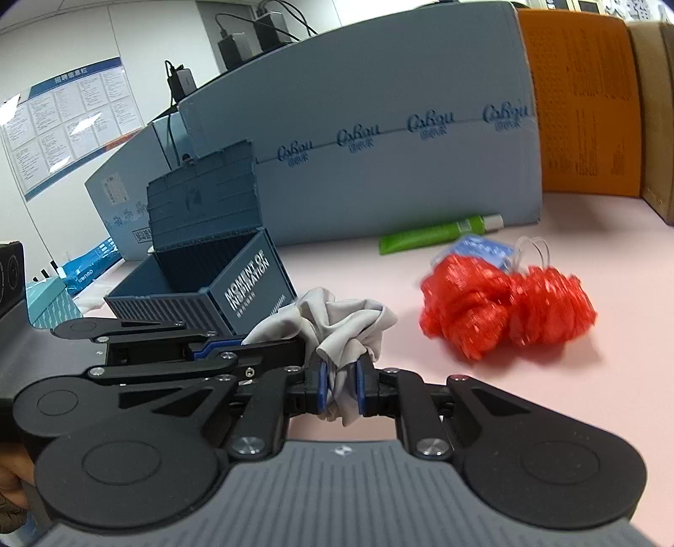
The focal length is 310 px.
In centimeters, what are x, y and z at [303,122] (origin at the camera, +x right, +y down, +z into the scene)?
(-4.7, -19.7, 35.6)

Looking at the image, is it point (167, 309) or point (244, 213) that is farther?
point (244, 213)

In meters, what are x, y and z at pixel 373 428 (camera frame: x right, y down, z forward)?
(0.022, 0.103, 0.198)

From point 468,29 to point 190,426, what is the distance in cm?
38.3

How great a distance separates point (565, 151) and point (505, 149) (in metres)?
0.16

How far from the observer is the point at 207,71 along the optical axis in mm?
2540

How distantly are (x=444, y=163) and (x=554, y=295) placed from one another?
22.1 cm

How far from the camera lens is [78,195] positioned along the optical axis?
157.3 centimetres

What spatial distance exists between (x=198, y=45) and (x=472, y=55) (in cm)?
348.7

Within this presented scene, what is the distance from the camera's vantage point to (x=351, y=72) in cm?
30.2

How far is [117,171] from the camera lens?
1.759ft

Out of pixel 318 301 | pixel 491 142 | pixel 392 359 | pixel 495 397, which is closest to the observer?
pixel 495 397

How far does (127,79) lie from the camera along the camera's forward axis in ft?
5.74

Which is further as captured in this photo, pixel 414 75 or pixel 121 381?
pixel 414 75

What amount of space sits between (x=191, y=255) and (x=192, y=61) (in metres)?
3.21

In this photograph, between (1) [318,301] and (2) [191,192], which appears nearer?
(1) [318,301]

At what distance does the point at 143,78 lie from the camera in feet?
6.18

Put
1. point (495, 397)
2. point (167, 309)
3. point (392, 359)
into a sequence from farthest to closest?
point (167, 309) > point (392, 359) > point (495, 397)

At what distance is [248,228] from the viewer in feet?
1.07

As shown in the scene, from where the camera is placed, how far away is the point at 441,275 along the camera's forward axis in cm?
22.4

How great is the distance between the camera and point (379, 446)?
54 millimetres

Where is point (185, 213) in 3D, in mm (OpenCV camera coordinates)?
(-199, -84, 361)

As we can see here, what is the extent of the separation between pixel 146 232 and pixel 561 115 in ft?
2.78
